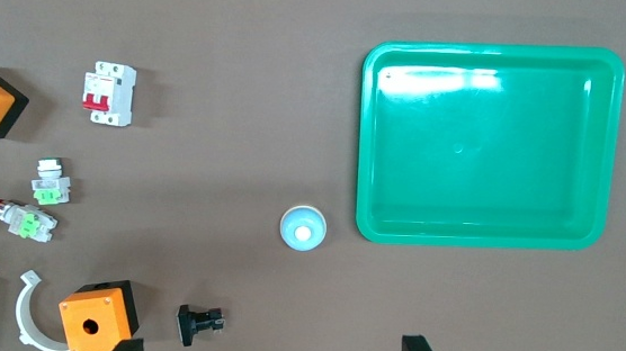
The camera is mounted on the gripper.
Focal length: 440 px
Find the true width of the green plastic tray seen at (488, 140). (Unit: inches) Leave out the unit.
13.0
